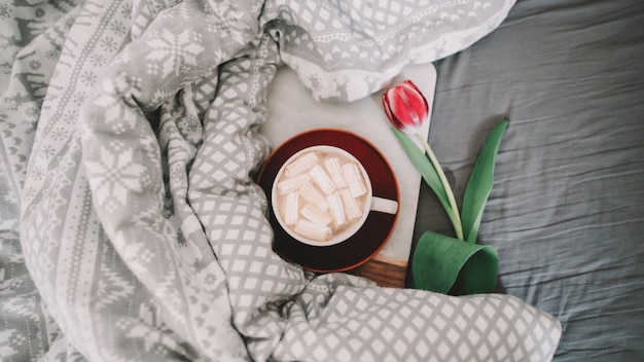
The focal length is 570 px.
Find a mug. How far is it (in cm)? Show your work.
Pixel: (324, 195)
Endpoints: (272, 191), (397, 203)
Span in pixels = √((397 − 272)² + (203 − 191)²) = 126 px
Real span ≈ 12.3 cm
Distance from the camera = focal length × real span ÷ span in pixels = 570 × 12.3 ÷ 126 = 55.6 cm
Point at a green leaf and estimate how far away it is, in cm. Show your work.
Pixel: (480, 183)
Endpoints: (465, 239), (501, 120)
Span in pixels = √((501 − 465)² + (239 − 120)²) = 124 px
Real span ≈ 12.8 cm
Distance from the camera = focal length × real span ÷ span in pixels = 570 × 12.8 ÷ 124 = 58.8 cm
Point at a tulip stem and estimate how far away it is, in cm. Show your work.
Pixel: (448, 188)
Endpoints: (419, 133), (463, 239)
Span in pixels = √((463 − 419)² + (239 − 133)²) = 115 px
Real span ≈ 11.9 cm
Distance from the camera = focal length × real span ÷ span in pixels = 570 × 11.9 ÷ 115 = 59.0 cm
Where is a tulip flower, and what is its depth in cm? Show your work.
Pixel: (434, 247)
Endpoints: (409, 80), (471, 292)
Span in pixels = √((471 − 409)² + (292 − 80)²) = 221 px
Real span ≈ 22.4 cm
Distance from the camera = focal length × real span ÷ span in pixels = 570 × 22.4 ÷ 221 = 57.8 cm
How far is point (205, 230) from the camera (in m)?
0.534
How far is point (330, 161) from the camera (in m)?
0.561
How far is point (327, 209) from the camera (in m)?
0.553
